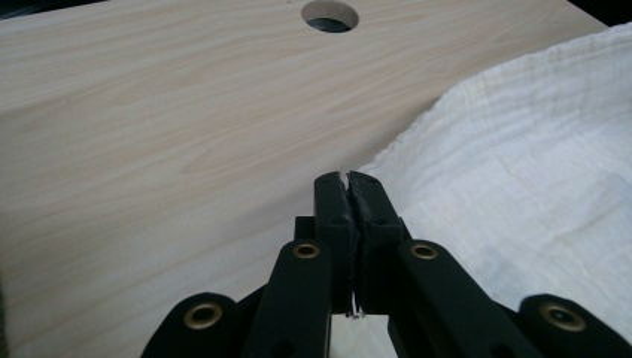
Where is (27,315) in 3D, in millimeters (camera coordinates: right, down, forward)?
(-126, 59, 140)

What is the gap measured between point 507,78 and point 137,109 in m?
0.242

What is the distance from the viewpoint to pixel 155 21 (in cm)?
25.0

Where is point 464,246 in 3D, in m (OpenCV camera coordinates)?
(0.081, 0.037, 0.177)

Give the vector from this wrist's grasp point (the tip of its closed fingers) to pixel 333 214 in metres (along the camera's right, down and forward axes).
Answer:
(-0.005, 0.002, -0.028)

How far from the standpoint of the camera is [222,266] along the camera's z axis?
0.521 ft

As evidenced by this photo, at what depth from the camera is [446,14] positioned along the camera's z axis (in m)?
0.301

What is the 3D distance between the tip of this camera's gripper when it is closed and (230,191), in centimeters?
8.8

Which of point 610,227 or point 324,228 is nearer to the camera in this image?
point 324,228

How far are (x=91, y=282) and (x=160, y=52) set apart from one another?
0.532 ft

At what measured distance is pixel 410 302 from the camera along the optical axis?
0.214 ft

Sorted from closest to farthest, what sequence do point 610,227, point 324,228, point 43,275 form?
point 324,228
point 43,275
point 610,227

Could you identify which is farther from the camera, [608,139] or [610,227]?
[608,139]

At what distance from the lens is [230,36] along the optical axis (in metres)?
0.249

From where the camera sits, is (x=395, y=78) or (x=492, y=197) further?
(x=395, y=78)

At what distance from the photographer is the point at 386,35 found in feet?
0.894

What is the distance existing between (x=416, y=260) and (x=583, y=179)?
0.206 meters

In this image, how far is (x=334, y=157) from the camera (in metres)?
0.200

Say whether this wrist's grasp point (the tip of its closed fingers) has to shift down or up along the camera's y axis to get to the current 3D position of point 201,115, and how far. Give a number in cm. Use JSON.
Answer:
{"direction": "up", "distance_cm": 4.8}

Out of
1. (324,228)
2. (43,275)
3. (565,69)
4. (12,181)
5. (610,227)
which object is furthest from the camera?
(565,69)

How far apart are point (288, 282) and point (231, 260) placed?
10.6 cm

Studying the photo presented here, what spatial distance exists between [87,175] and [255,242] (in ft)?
0.333

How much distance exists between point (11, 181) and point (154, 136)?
2.91 inches

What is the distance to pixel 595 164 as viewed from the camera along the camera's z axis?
8.41 inches

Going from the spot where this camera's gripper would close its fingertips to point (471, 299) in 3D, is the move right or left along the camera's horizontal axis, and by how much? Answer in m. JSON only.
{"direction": "right", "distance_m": 0.018}

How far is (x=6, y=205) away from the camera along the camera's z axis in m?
0.164

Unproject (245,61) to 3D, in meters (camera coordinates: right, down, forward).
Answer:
(-0.052, -0.086, 0.236)
